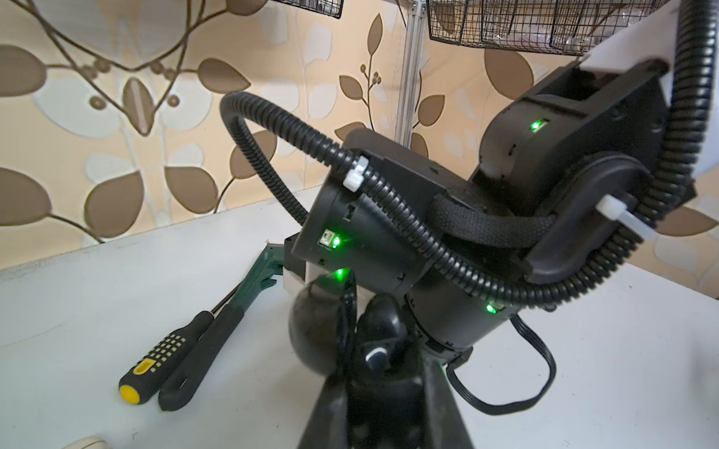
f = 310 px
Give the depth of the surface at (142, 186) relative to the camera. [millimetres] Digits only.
514
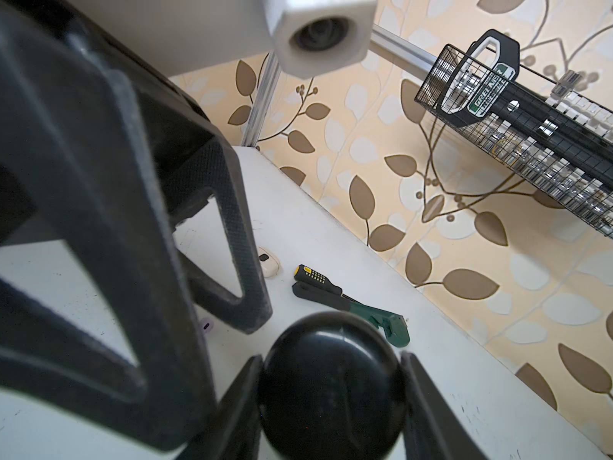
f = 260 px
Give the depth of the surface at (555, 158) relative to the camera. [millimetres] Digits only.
344
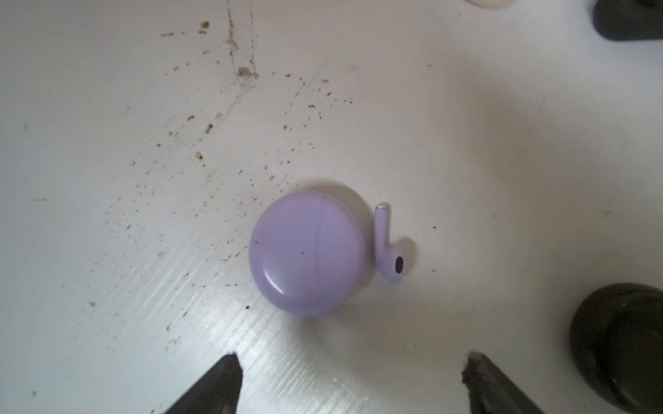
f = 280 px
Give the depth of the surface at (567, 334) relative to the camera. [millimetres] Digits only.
116
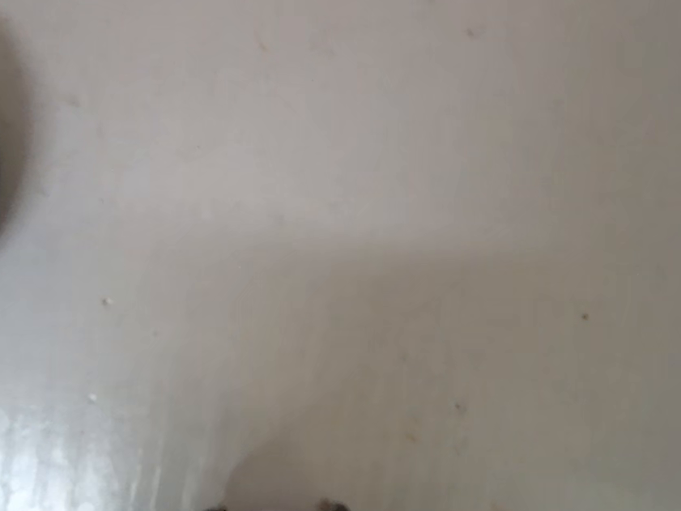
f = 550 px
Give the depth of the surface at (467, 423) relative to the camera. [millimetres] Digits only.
105
